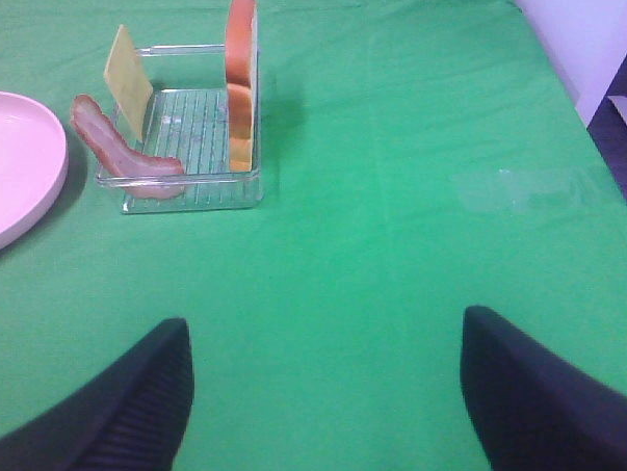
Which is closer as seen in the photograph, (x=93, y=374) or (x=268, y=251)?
(x=93, y=374)

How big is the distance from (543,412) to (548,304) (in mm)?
353

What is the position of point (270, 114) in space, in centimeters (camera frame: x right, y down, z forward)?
(-4.4, -12.5, 53.5)

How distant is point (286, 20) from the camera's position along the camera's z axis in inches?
25.26

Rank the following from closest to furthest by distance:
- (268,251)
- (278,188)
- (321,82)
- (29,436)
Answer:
1. (29,436)
2. (268,251)
3. (278,188)
4. (321,82)

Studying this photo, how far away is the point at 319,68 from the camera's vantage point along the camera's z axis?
1.913 feet

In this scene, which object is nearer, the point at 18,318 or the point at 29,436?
the point at 29,436

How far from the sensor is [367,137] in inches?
20.26

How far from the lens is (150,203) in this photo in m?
0.46

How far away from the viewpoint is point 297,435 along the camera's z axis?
343mm

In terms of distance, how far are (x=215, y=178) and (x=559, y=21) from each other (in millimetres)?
493

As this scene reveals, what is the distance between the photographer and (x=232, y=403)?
0.35 m

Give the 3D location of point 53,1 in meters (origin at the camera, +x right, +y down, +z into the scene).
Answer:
(-0.332, -0.299, 0.662)

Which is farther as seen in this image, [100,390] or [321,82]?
[321,82]

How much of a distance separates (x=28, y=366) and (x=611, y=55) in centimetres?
65.7

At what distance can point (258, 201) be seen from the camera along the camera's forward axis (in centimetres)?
46.3

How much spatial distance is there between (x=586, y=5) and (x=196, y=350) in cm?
57.6

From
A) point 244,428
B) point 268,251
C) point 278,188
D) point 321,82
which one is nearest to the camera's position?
point 244,428

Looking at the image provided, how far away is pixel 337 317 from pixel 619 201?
280 mm

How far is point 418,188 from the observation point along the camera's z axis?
1.554 ft

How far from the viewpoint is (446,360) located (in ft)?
1.22

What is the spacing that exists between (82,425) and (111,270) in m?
0.36

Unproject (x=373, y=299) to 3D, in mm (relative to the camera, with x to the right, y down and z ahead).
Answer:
(47, 50, 403)
